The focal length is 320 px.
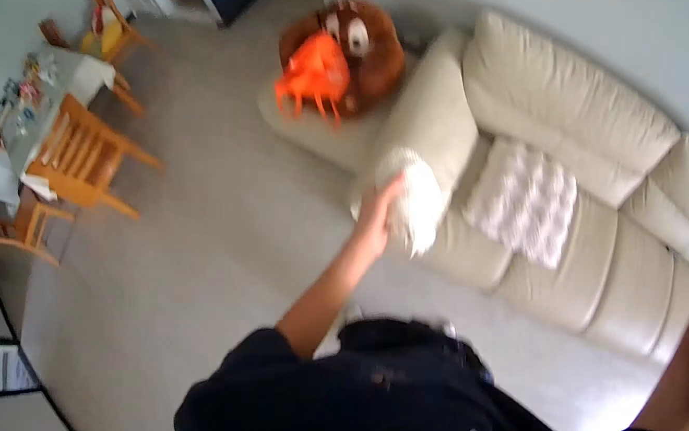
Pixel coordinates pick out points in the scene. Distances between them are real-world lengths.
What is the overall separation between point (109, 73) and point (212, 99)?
0.873 m

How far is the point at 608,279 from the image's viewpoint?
106.3 centimetres

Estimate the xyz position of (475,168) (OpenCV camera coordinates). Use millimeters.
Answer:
(524, -186, 1200)

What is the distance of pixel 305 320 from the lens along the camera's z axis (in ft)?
1.558

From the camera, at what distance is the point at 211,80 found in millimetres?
1866

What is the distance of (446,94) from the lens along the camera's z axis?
118.1 centimetres

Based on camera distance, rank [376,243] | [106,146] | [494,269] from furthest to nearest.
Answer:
1. [106,146]
2. [494,269]
3. [376,243]

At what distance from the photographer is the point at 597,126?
0.960 meters

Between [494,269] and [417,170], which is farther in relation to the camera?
[494,269]

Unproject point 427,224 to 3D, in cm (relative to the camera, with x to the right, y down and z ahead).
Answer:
(14.5, 1.6, 55.0)

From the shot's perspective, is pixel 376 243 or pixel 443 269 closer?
pixel 376 243

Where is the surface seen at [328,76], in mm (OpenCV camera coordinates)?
(-69, -567, 1233)

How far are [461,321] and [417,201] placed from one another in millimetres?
1009

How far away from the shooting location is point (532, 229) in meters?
1.063

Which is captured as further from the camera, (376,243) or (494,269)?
(494,269)

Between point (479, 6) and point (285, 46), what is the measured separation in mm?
841

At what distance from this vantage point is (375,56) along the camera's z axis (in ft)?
3.972

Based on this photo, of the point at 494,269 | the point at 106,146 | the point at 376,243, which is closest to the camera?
the point at 376,243

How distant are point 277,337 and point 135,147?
1948 millimetres

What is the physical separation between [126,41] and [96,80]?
1.605 ft

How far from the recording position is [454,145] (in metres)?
1.174

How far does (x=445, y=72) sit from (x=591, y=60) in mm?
613

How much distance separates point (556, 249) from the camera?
1047mm
